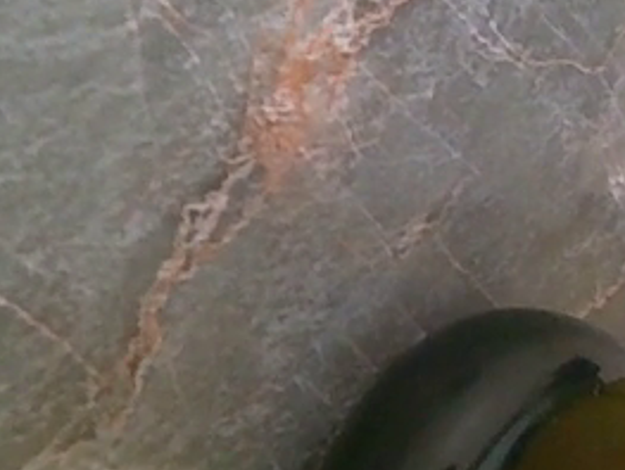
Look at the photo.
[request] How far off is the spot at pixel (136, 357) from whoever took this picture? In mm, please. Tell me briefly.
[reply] 88 mm from the camera.
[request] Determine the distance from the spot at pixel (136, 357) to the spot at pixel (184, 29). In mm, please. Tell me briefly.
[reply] About 30 mm.
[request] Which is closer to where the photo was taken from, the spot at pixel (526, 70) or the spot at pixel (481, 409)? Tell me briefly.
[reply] I'd say the spot at pixel (481, 409).
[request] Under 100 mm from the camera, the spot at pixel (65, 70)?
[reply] yes
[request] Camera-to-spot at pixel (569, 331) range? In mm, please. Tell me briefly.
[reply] It's roughly 99 mm from the lens.
